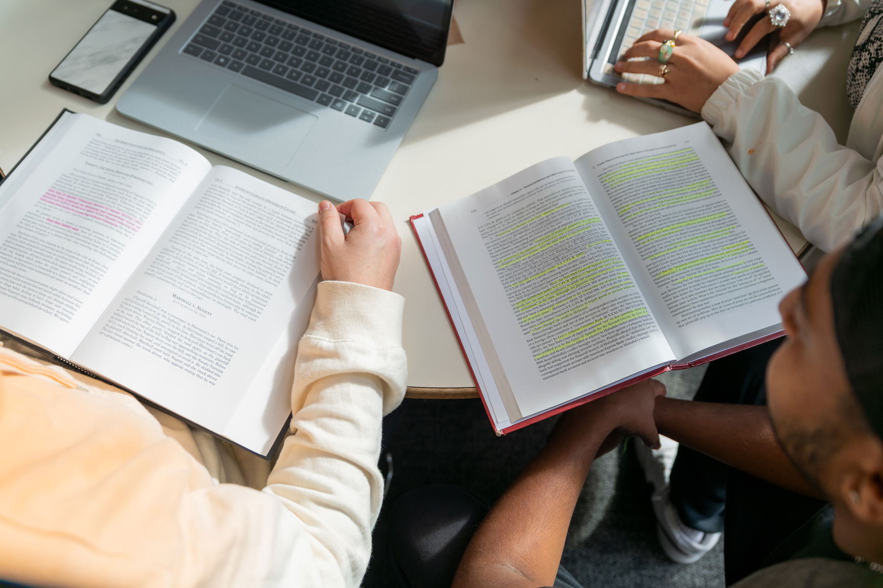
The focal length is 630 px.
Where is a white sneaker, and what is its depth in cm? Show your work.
Location: (666, 510)
Edge pixels: (639, 442), (692, 562)
Span in the image = √((692 − 639)² + (562 − 442)²) = 131 px
True span ≈ 21.4 cm
Distance from the camera = focal length × true span ÷ span in the image = 630 × 21.4 ÷ 131 = 102.9 cm
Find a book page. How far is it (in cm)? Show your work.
Location: (209, 298)
Edge pixels: (140, 394), (289, 192)
Span in the image = √((289 − 140)² + (394 − 192)²) = 251 px
True span ≈ 23.7 cm
Distance from the camera = focal length × true span ÷ span in the image = 630 × 23.7 ÷ 251 = 59.5 cm
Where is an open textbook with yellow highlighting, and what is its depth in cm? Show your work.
Location: (605, 271)
Edge pixels: (448, 313), (774, 226)
Span in the image = √((774 − 448)² + (313 − 226)²) = 337 px
True span ≈ 33.3 cm
Distance from the camera = focal length × true span ÷ span in the image = 630 × 33.3 ÷ 337 = 62.3 cm
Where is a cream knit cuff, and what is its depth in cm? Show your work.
Location: (357, 314)
Edge pixels: (312, 307), (401, 321)
Span in the image = √((401 − 312)² + (321 − 307)²) = 90 px
True span ≈ 8.3 cm
Distance from the camera = focal length × true span ÷ span in the image = 630 × 8.3 ÷ 90 = 58.1 cm
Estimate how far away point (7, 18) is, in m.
0.751
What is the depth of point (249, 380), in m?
0.572
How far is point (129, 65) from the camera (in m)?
0.728
